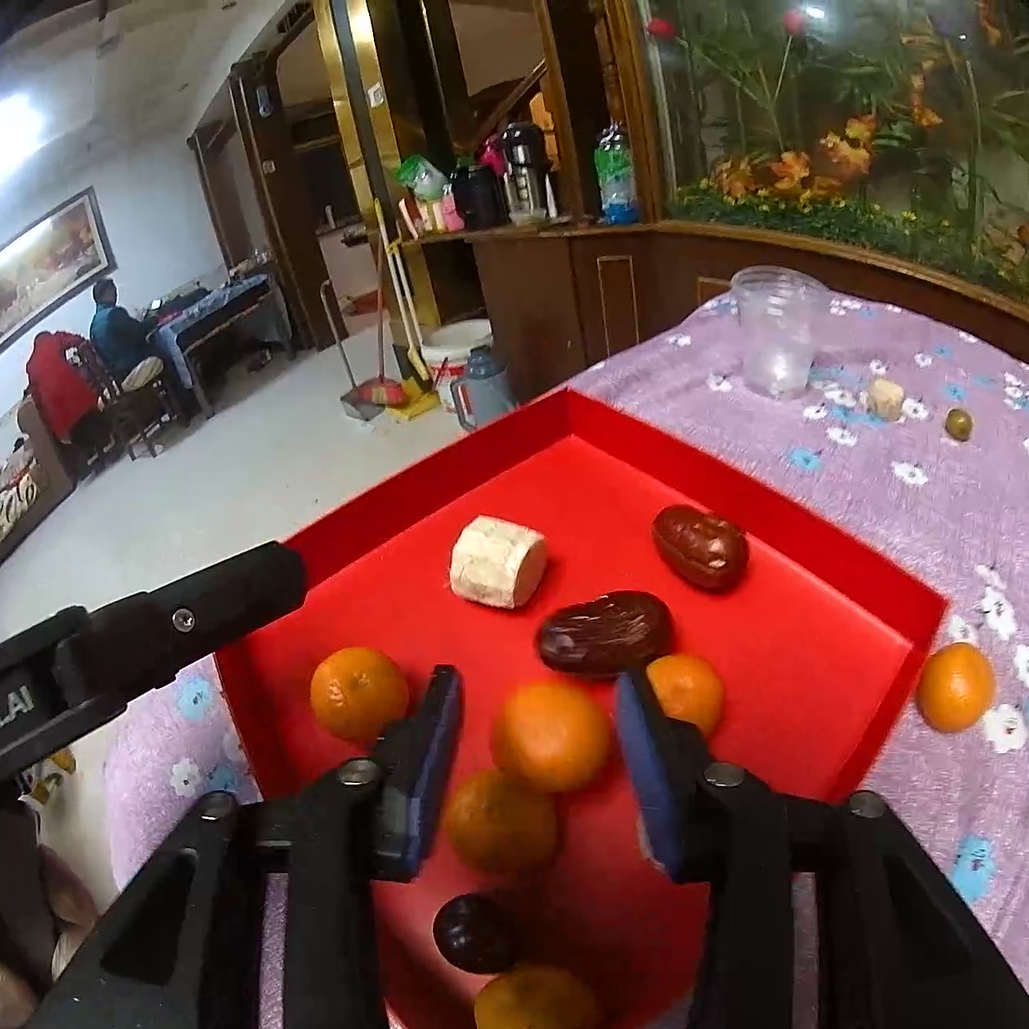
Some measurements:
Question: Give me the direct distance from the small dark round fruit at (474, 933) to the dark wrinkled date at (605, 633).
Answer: Approx. 10.7 centimeters

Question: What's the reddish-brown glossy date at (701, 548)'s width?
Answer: Approx. 3.1 centimeters

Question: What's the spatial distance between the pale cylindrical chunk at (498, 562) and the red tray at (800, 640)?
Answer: Approx. 12.9 centimeters

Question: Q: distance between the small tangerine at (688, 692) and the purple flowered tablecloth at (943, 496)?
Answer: Approx. 23.3 centimeters

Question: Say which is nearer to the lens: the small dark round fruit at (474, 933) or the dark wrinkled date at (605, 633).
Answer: The small dark round fruit

